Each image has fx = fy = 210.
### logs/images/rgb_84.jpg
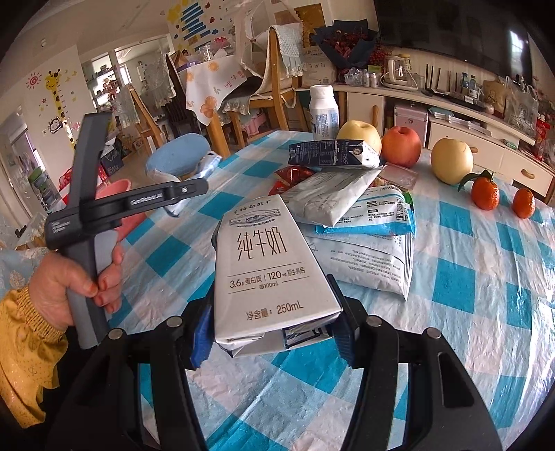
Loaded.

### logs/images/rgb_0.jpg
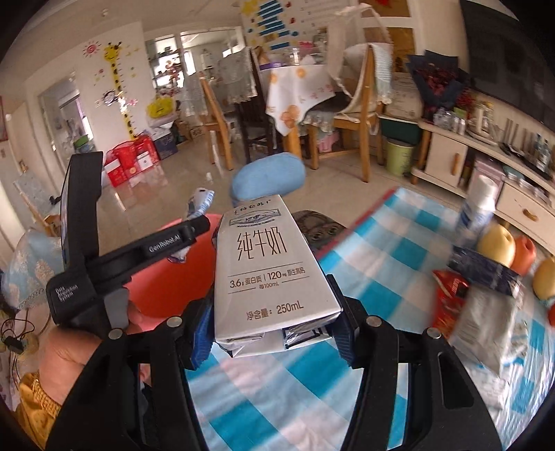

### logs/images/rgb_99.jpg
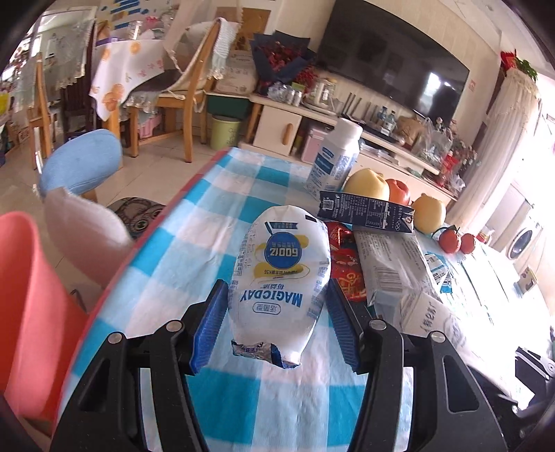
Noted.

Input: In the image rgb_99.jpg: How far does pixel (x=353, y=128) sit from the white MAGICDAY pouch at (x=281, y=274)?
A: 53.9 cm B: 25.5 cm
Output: B
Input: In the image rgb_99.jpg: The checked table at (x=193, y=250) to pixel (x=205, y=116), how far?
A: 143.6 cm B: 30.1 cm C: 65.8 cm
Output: A
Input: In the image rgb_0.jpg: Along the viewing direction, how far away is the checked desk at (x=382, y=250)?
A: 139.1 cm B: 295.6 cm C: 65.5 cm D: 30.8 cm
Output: D
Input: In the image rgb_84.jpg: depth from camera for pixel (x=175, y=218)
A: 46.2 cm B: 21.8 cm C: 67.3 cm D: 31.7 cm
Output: D
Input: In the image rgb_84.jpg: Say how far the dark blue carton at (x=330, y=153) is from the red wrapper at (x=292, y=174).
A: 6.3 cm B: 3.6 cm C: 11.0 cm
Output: A
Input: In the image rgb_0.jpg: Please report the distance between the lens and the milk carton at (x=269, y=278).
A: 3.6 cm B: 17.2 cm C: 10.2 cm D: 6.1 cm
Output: C
